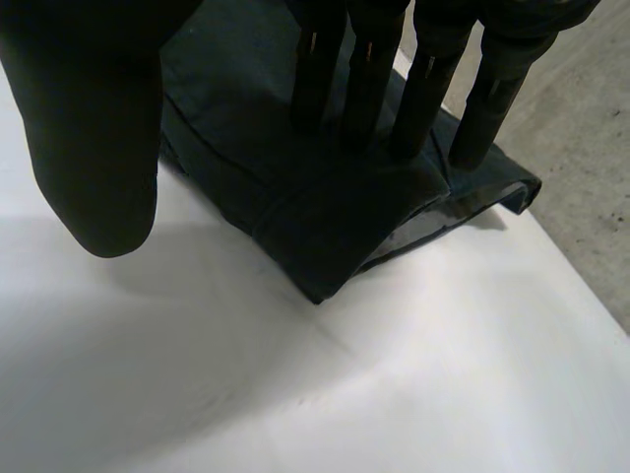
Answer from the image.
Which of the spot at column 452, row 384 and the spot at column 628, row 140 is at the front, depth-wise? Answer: The spot at column 452, row 384.
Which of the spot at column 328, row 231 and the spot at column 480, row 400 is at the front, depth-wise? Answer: The spot at column 328, row 231.
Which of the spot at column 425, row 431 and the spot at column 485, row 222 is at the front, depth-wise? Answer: The spot at column 425, row 431.
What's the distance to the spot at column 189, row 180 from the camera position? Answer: 16.4 cm.
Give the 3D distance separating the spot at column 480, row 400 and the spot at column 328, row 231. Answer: 11.9 cm.
